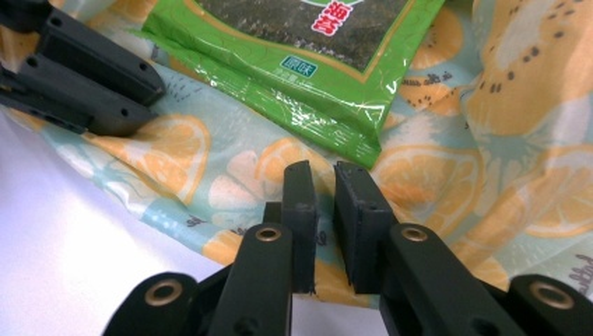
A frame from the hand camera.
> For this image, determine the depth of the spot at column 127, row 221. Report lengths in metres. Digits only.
0.115
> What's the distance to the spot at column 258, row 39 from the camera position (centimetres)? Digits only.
12.1
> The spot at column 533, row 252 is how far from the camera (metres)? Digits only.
0.078
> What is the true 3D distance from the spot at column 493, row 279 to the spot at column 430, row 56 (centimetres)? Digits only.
10.1
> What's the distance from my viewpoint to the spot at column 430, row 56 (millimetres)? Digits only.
138
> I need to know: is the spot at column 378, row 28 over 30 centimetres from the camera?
No.
